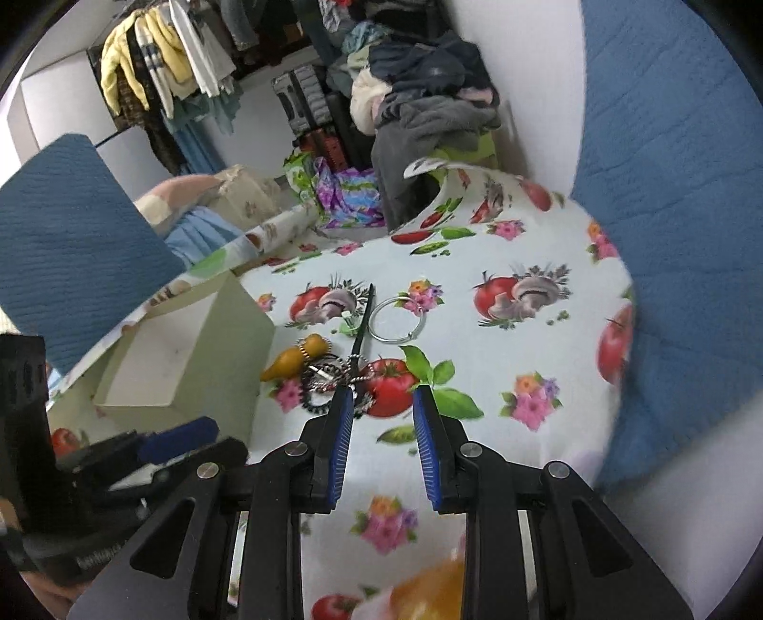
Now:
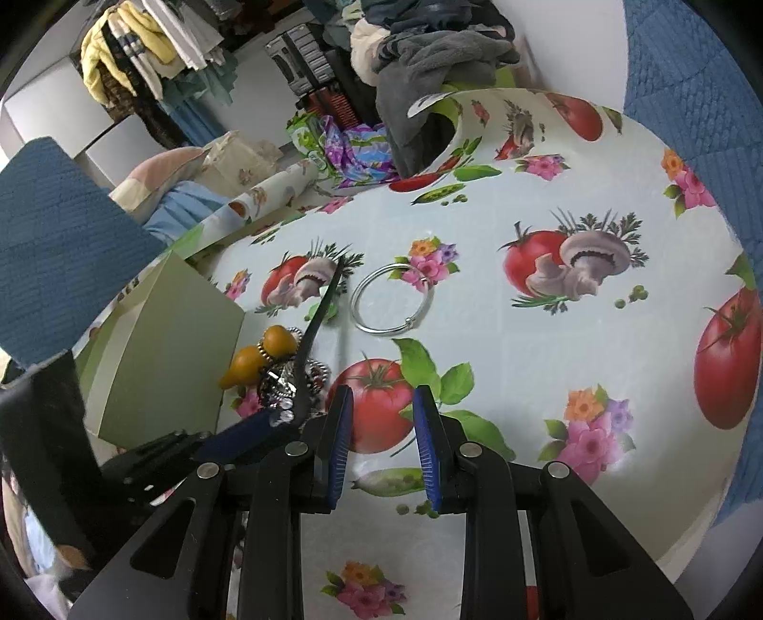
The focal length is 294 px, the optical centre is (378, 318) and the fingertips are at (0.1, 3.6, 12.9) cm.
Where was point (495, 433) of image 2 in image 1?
[470, 401]
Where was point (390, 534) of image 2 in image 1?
[405, 471]
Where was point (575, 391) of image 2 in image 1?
[520, 375]
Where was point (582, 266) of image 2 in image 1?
[526, 300]
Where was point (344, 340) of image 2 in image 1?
[363, 346]
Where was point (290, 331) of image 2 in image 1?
[323, 339]
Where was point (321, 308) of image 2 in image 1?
[344, 325]
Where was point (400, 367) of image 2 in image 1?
[405, 364]
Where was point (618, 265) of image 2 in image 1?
[550, 299]
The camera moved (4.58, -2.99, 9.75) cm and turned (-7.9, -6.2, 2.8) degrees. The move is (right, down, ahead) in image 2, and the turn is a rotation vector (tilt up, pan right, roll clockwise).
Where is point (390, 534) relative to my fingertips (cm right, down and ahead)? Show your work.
In image 1: (405, 471)
Lens distortion: too large to triangulate
Estimated depth ≈ 13.6 cm
Right of the camera ≈ 0.7 cm
Down from the camera ≈ 12.5 cm
Offset = (right, down, depth) − fingertips = (0.7, 12.5, 13.6) − (0.1, 3.6, 12.9) = (0.6, 8.9, 0.7) cm
If I closed now, would that point be between the fingertips? no
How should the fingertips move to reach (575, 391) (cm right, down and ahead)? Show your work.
In image 1: (520, 375)
Lens distortion: too large to triangulate
Estimated depth ≈ 13.8 cm
Right of the camera ≈ 11.3 cm
Down from the camera ≈ 4.2 cm
Offset = (right, down, depth) − fingertips = (11.3, 4.2, 13.8) − (0.1, 3.6, 12.9) = (11.2, 0.6, 0.9) cm
If I closed now, would that point be between the fingertips? no
